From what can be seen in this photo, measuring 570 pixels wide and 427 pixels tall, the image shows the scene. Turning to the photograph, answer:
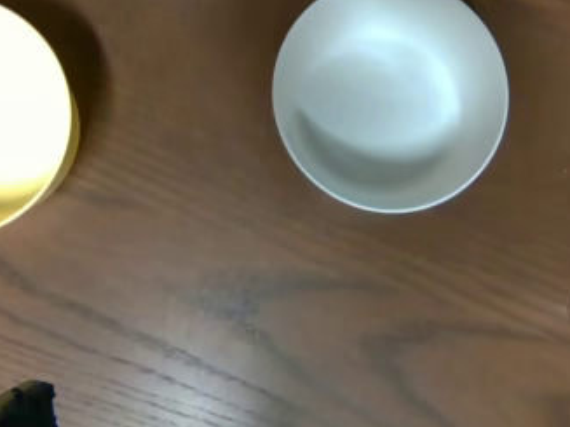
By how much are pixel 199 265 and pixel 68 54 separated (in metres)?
0.141

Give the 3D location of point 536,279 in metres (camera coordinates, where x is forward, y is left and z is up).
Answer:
(0.324, -0.148, -0.039)

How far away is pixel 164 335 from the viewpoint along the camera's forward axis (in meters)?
0.324

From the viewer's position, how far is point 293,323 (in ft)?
1.062

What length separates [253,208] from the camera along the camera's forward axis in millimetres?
325

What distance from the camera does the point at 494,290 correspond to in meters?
0.324

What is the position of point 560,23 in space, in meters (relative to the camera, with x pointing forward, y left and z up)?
(0.328, -0.165, 0.114)

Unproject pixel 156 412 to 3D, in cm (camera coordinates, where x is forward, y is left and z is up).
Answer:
(32.3, 7.2, -11.2)

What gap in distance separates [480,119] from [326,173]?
0.087m

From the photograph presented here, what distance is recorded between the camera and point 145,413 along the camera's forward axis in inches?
12.72

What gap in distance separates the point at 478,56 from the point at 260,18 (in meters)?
0.125

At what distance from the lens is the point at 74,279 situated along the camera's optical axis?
32.5 centimetres

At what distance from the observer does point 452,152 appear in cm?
31.0

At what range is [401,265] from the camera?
0.324 metres

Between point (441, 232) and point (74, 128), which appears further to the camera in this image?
point (441, 232)

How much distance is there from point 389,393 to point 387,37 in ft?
0.668

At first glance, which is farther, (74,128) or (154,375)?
(154,375)

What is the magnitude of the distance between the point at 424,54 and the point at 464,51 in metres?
0.027

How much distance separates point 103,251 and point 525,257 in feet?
0.797

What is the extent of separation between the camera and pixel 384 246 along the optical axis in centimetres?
32.4
